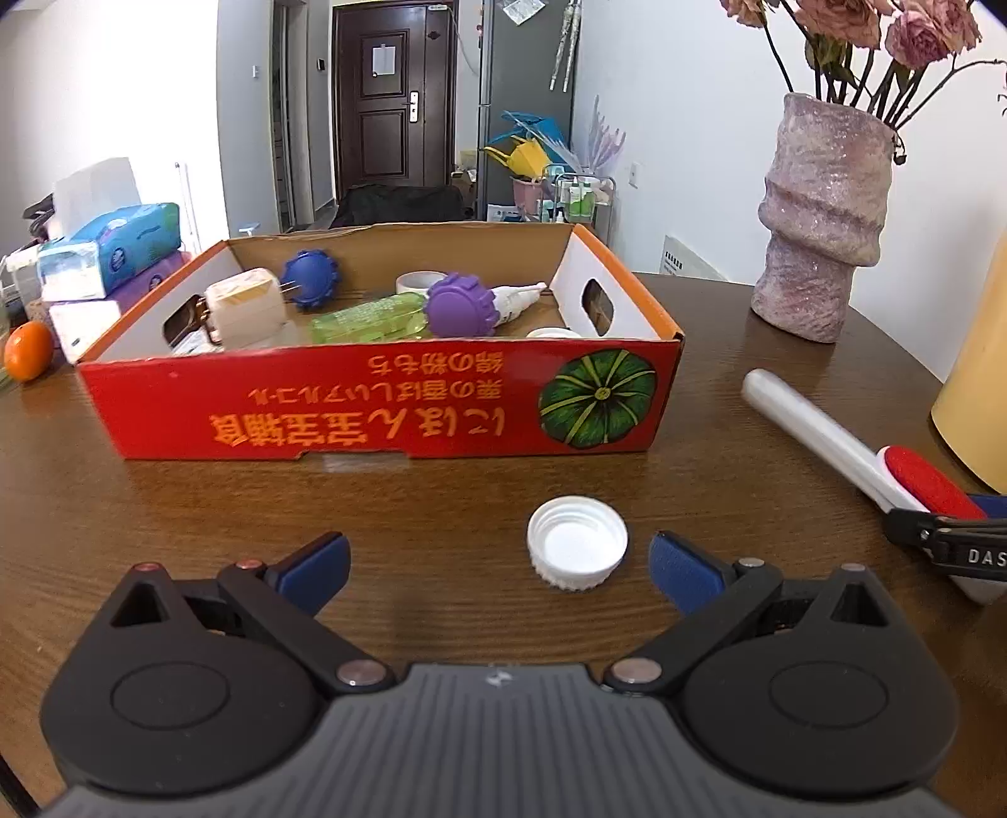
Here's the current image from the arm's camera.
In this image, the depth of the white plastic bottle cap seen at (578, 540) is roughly 7 in.
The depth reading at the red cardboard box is 9 in.
